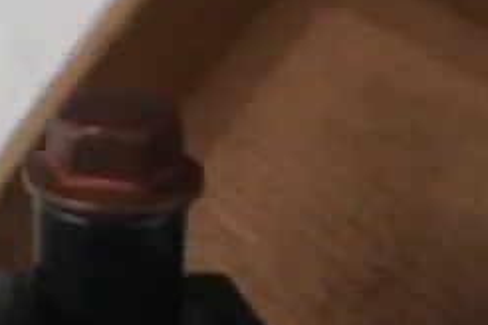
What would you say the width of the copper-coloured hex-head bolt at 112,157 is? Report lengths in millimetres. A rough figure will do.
17 mm
